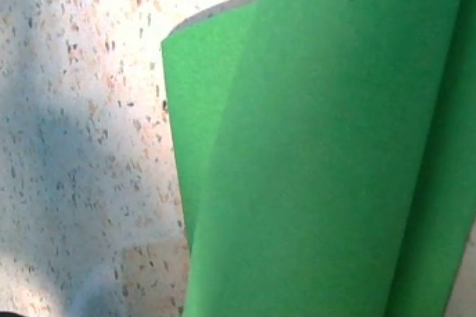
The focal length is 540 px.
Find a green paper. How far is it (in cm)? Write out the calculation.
Position in the image: (313, 172)
Edge pixels: (201, 191), (399, 241)
Size in pixels = sqrt((399 - 201)^2 + (241 - 191)^2) = 204 px
Actual size ≈ 3.1 cm
Distance = focal length * actual size / size in pixels = 540 * 3.1 / 204 = 8.2 cm
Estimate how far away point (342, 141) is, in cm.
7.3
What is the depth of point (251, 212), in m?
0.081
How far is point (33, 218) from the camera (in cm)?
20.2
